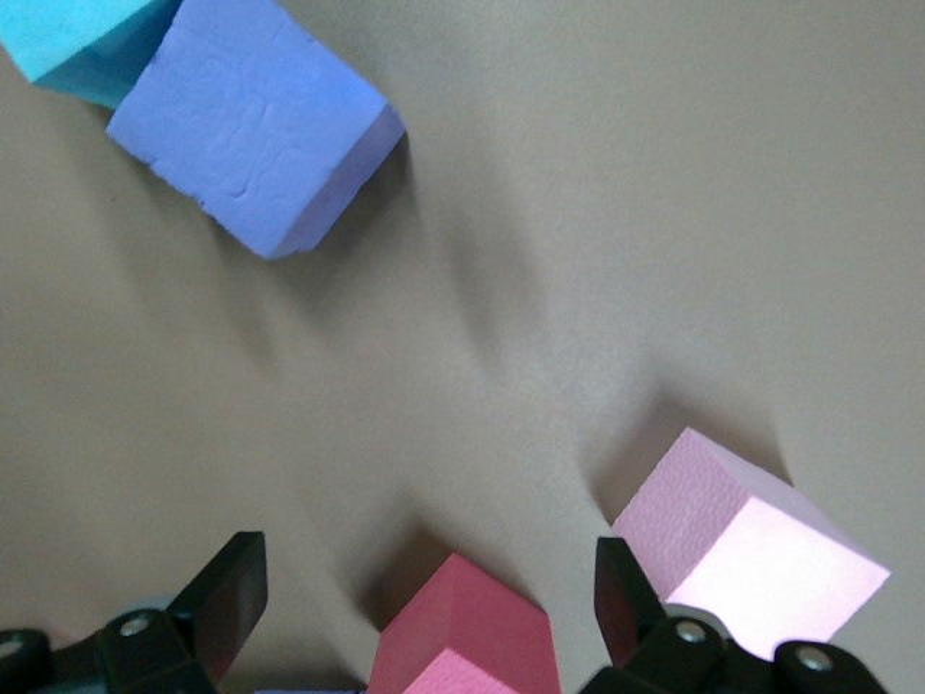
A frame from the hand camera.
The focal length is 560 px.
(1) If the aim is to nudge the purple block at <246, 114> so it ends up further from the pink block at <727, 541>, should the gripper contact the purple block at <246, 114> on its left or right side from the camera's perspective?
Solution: right
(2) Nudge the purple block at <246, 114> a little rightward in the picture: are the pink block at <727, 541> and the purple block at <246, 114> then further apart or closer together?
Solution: closer together
